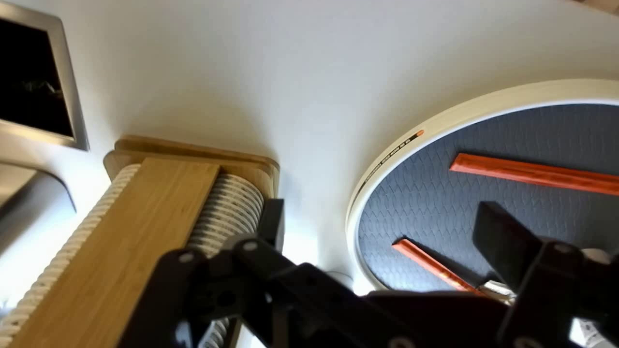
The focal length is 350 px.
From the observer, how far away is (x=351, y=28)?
34.6cm

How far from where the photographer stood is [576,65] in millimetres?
346

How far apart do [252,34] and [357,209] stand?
250mm

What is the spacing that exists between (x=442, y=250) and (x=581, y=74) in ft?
0.926

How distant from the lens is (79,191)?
0.553 meters

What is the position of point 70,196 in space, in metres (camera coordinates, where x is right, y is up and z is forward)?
(-0.382, -0.034, 0.562)

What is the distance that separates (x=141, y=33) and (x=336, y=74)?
0.686 feet

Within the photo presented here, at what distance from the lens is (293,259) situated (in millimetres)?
614

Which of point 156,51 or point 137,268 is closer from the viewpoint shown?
point 137,268

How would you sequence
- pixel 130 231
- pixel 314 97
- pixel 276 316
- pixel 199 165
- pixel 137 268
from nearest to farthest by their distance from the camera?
pixel 276 316 < pixel 137 268 < pixel 130 231 < pixel 314 97 < pixel 199 165

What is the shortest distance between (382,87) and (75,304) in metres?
0.353

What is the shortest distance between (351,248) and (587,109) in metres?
0.328

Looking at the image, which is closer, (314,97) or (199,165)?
(314,97)

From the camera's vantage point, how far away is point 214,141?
459mm

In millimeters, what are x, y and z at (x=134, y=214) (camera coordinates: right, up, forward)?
(-190, -42, 378)

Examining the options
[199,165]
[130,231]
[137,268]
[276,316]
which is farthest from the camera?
[199,165]

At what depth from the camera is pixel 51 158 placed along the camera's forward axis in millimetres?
509

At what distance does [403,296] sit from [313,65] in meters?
0.317

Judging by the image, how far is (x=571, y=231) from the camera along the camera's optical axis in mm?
464

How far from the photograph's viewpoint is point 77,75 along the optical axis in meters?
0.414

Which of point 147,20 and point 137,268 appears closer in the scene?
point 137,268

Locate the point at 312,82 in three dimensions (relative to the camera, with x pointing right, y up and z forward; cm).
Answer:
(0.0, 10.2, 38.8)

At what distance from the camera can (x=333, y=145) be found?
0.440m
